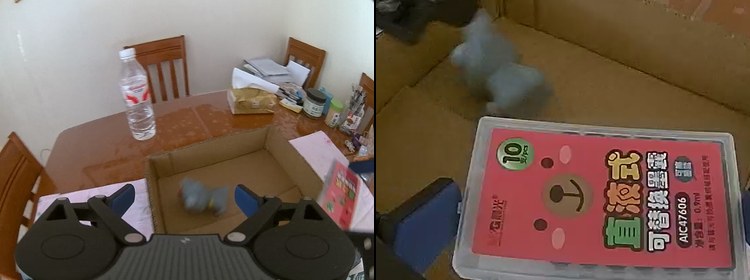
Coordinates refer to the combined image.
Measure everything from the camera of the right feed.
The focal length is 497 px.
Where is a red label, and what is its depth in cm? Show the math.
Pixel: (602, 204)
Endpoints: (481, 192), (727, 208)
Size in the image = √((727 - 481)² + (208 - 192)²) = 247 px
Actual size ≈ 7.0 cm
Distance from the camera = focal length · actual size / size in the image = 497 · 7.0 / 247 = 14.1 cm
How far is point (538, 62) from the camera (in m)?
0.383
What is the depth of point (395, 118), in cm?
32.1
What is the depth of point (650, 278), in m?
0.123
